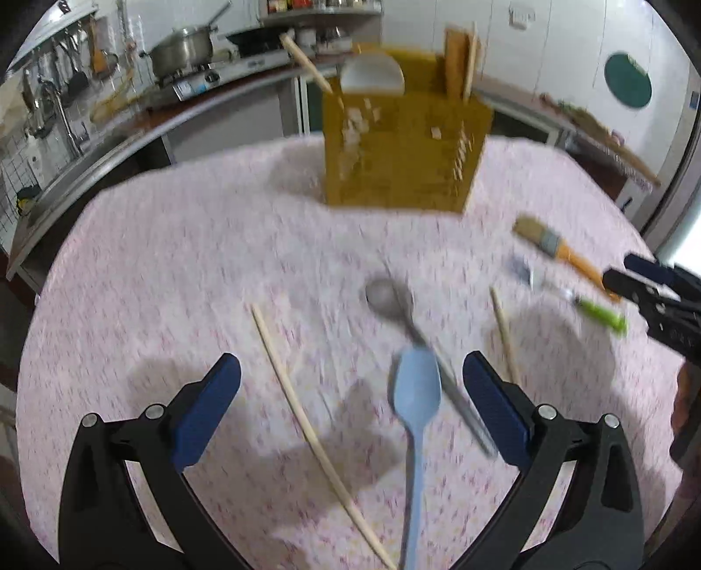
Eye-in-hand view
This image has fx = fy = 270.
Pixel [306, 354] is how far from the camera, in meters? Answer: 0.187
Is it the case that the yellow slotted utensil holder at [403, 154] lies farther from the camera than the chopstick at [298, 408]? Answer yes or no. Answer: Yes.
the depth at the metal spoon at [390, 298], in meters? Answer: 0.207
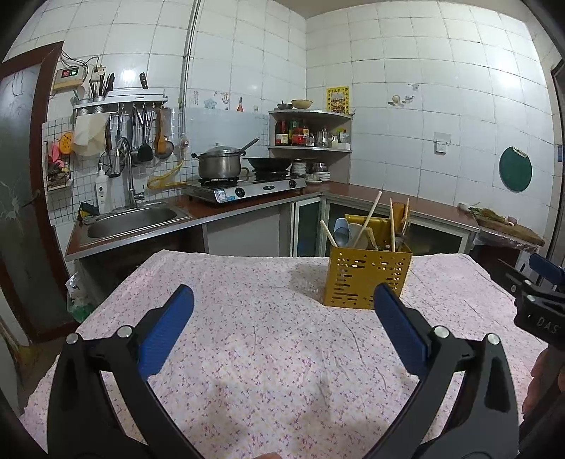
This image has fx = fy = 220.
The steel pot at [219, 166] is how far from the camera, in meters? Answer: 1.099
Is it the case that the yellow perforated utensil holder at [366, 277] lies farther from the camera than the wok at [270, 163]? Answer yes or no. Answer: No.
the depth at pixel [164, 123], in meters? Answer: 1.065
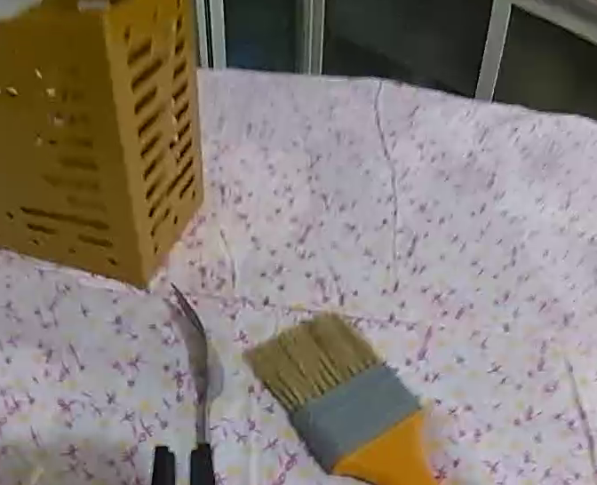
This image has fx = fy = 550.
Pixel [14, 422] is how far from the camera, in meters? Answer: 0.186
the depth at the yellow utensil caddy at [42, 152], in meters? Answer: 0.207
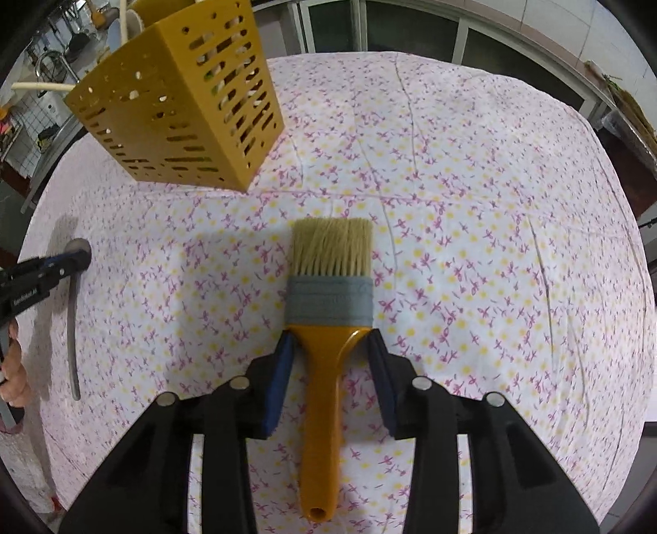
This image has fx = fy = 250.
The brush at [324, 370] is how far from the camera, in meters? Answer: 0.109
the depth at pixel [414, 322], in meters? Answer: 0.122
